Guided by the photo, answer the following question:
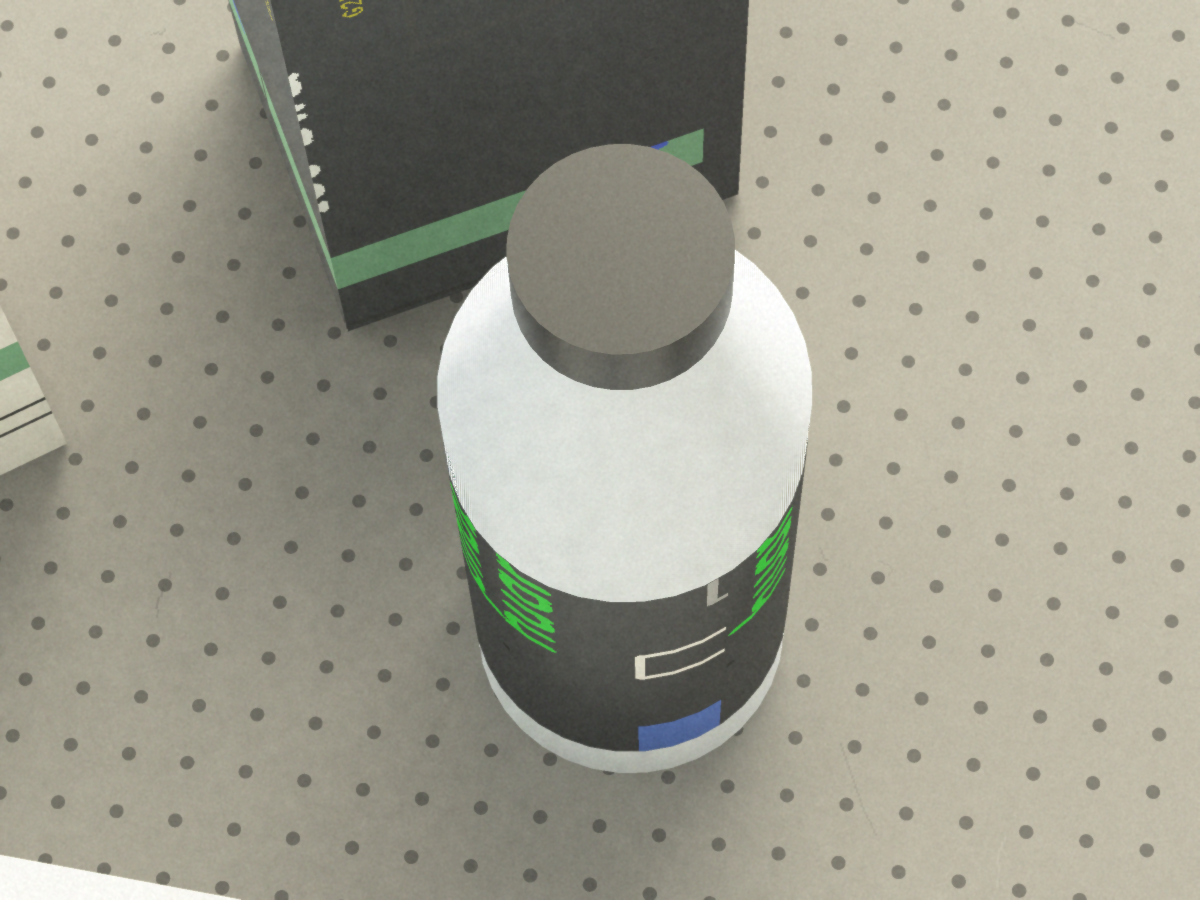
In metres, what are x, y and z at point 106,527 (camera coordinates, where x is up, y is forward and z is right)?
(-0.014, 0.606, -0.089)

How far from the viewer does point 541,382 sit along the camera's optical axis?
18.00 inches

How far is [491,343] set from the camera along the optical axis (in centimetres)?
46.8

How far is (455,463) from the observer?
483 millimetres

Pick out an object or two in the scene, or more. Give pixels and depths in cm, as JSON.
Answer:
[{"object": "bottle", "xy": [626, 463], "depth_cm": 46.2}]

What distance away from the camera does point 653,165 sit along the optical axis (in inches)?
17.45

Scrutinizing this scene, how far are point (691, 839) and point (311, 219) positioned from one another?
5.12 inches

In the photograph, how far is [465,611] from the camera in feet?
1.968

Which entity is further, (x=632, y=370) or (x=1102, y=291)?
(x=1102, y=291)

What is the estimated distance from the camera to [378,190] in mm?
567

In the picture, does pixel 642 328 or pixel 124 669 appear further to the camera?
pixel 124 669

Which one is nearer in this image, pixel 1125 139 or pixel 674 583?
pixel 674 583

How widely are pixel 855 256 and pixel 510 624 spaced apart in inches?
5.04

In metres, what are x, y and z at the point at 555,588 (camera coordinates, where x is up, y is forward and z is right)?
(-0.020, 0.495, -0.007)

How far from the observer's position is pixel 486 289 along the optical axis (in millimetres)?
482

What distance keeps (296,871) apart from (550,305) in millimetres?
180

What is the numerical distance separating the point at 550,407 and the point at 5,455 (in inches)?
6.90

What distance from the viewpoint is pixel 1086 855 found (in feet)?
1.913
